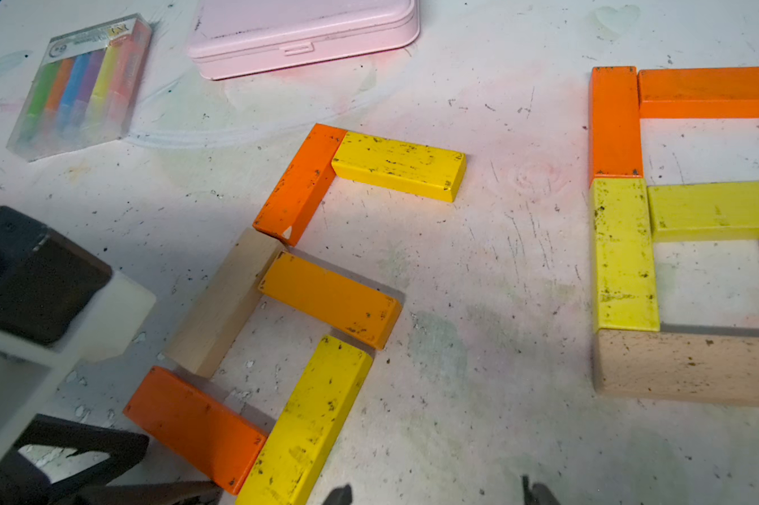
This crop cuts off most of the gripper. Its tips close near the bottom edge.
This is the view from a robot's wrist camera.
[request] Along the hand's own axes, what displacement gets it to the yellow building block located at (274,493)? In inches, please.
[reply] left: 3.1 inches / down: 3.3 inches / forward: 2.5 inches
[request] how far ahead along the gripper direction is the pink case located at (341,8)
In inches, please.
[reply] 12.1 inches
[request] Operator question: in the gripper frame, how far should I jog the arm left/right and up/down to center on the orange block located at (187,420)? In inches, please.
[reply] left: 5.4 inches / down: 2.8 inches
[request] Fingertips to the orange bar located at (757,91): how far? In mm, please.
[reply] 300 millimeters
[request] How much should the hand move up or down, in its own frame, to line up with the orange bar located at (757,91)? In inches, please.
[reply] up: 3.2 inches
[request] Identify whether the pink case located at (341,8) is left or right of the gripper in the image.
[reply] left
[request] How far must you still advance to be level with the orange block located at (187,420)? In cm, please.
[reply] 9.5 centimeters
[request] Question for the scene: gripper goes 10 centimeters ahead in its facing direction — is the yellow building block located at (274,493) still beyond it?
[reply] no
